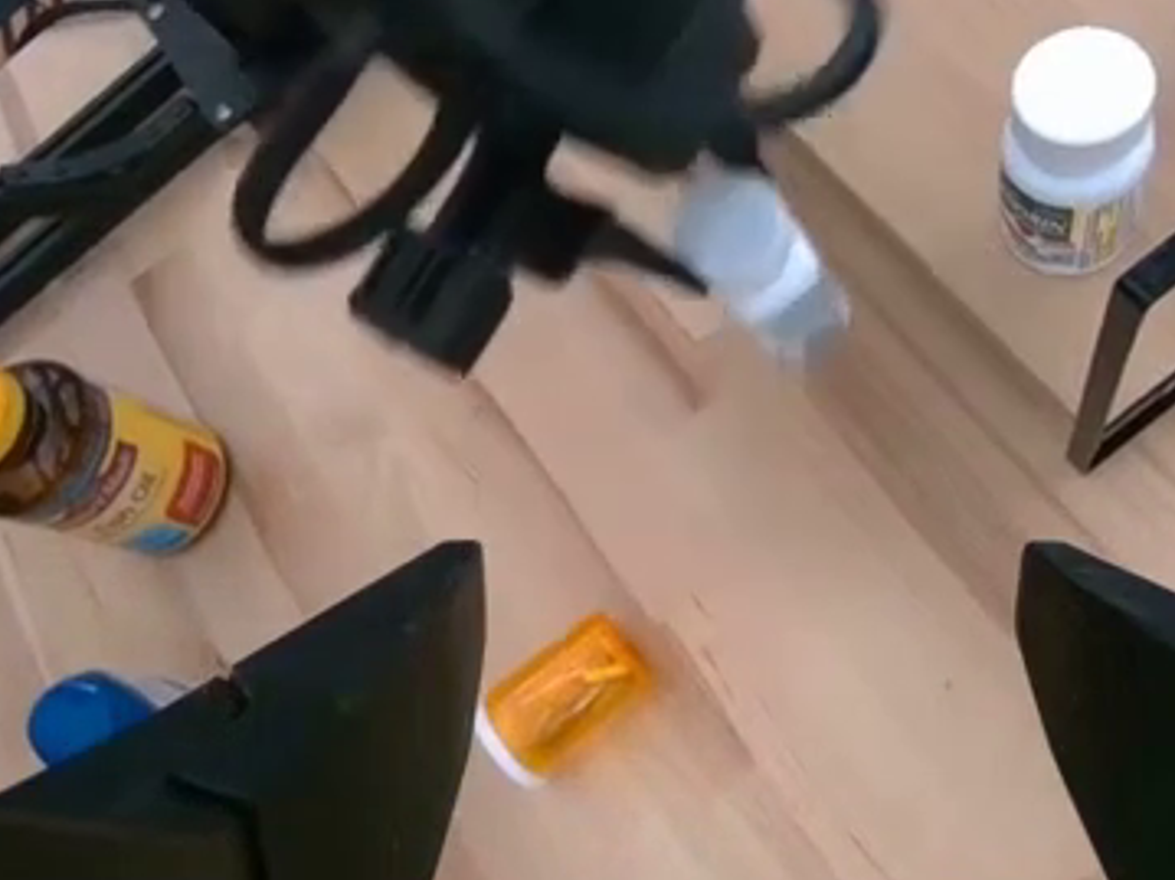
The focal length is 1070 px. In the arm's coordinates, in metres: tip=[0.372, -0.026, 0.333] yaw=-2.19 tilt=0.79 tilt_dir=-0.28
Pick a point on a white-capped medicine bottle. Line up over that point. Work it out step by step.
White-capped medicine bottle: at (1081, 129)
Going straight down, the gripper lands at: (969, 753)
Error right in the picture ≈ 0.061 m
Error up in the picture ≈ 0.178 m
Picture right, in the arm's axes = (cos(yaw), sin(yaw)) = (cos(-2.19), sin(-2.19)) = (-0.580, -0.814)
Picture up, in the arm's axes = (-sin(yaw), cos(yaw)) = (0.814, -0.580)
Move = error right × picture right + error up × picture up = 0.061 × (-0.580, -0.814) + 0.178 × (0.814, -0.580) = (0.110, -0.153) m
New position = tip + move = (0.372, -0.026) + (0.110, -0.153) = (0.482, -0.179) m
Length of the move = √(0.110² + (-0.153)²) = 0.188 m
Lined up before moving (within 0.02 m)? 0.188 ≥ 0.02, so no
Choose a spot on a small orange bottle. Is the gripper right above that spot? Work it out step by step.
Small orange bottle: at (580, 685)
Going straight down, the gripper lands at: (969, 753)
Error right in the picture ≈ -0.147 m
Error up in the picture ≈ 0.027 m
Picture right, in the arm's axes = (cos(yaw), sin(yaw)) = (cos(-2.19), sin(-2.19)) = (-0.580, -0.814)
Picture up, in the arm's axes = (-sin(yaw), cos(yaw)) = (0.814, -0.580)
Move = error right × picture right + error up × picture up = -0.147 × (-0.580, -0.814) + 0.027 × (0.814, -0.580) = (0.107, 0.104) m
New position = tip + move = (0.372, -0.026) + (0.107, 0.104) = (0.479, 0.078) m
Length of the move = √(0.107² + 0.104²) = 0.149 m
Lined up (within 0.02 m)? 0.149 ≥ 0.02, so no
